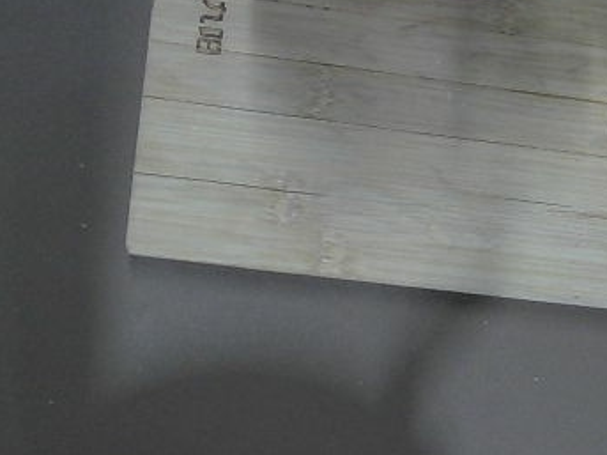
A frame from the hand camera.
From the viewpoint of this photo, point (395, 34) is 326 mm away.
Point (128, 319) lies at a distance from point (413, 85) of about 155 mm.
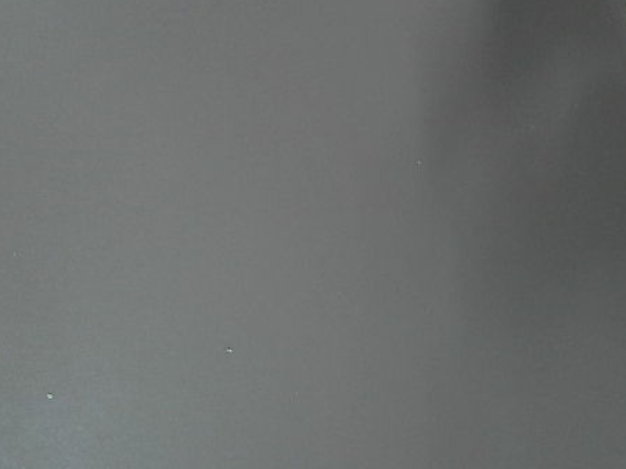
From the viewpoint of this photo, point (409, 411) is 373 mm away.
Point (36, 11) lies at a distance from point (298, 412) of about 266 mm.
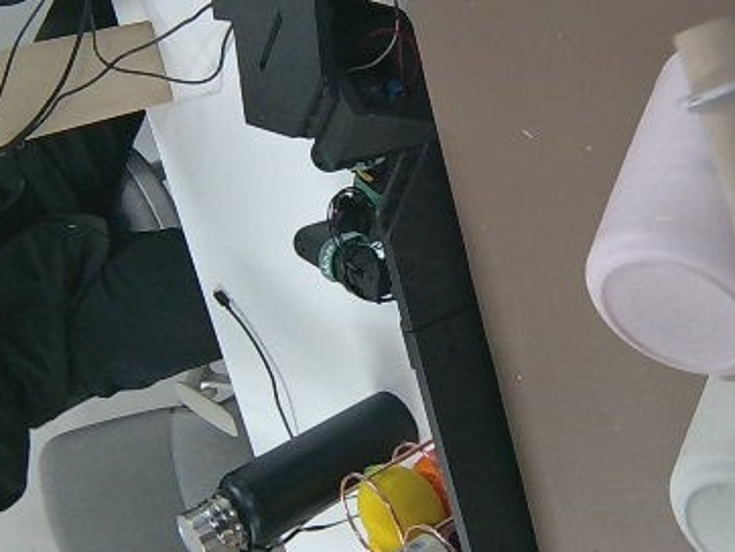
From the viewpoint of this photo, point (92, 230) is 1347 mm away.
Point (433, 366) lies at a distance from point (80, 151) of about 943 mm.
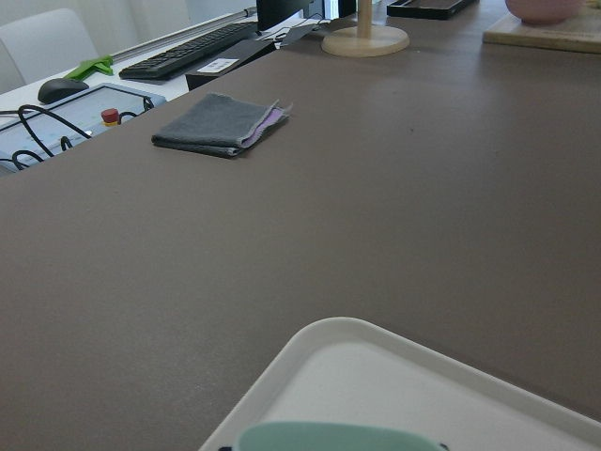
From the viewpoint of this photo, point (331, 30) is 842 mm away.
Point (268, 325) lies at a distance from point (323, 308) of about 38 mm.
